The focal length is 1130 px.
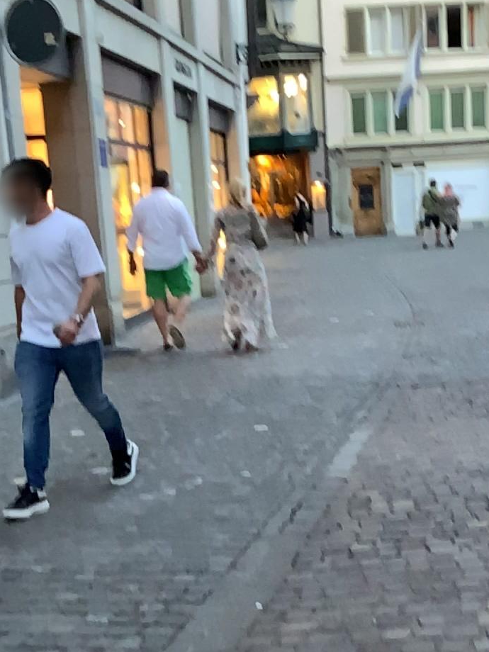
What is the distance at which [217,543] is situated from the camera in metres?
4.62

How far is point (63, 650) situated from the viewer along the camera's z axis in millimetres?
3610

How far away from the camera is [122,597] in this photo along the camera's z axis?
4.07 m

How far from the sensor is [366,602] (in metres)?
3.76
